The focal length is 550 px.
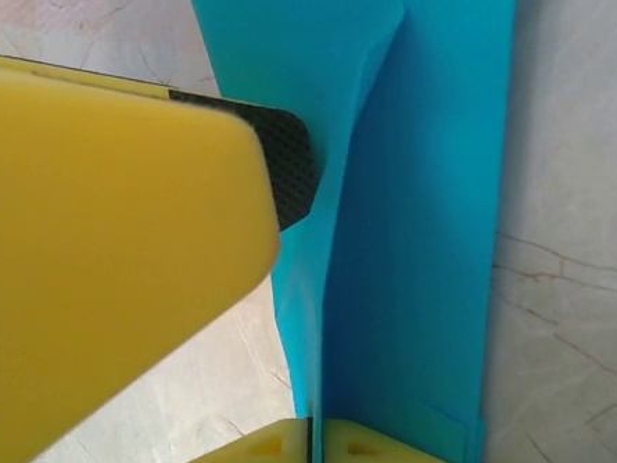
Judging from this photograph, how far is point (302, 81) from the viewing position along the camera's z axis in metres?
0.09

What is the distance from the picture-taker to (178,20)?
11.9 centimetres

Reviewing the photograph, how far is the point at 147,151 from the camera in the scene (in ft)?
0.14

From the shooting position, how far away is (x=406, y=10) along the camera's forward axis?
74mm

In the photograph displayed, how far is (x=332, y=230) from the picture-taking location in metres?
0.09

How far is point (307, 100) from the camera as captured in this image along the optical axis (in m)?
0.09

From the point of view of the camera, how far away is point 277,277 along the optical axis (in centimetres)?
9.8

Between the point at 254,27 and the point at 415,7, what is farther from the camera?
the point at 254,27

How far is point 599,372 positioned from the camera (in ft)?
0.21

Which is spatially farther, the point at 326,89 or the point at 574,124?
the point at 326,89

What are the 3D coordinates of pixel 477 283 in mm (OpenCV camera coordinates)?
(22, 7, 72)

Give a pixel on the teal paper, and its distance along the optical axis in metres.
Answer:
(426, 187), 0.075 metres

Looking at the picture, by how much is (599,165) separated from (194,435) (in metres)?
0.11

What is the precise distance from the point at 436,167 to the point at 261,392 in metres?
0.06

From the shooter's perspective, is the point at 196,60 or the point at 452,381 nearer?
the point at 452,381

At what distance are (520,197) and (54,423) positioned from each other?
57mm

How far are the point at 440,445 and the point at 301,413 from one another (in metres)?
0.03

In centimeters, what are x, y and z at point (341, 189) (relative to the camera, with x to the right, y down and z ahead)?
(0.5, -0.6, 8.4)
